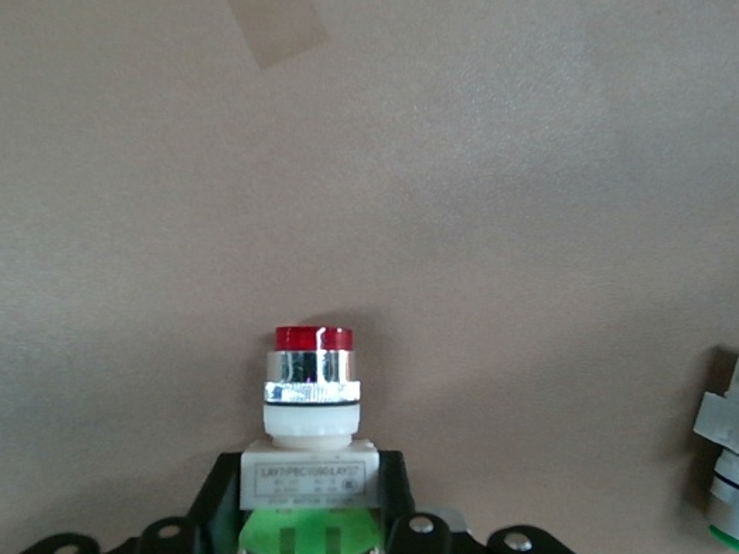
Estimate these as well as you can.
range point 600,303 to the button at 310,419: 101 millimetres.
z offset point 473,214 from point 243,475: 24 millimetres.
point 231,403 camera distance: 172 millimetres.
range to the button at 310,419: 154 millimetres.
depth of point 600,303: 181 millimetres.
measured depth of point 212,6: 166 millimetres.
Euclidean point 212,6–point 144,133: 45 millimetres.
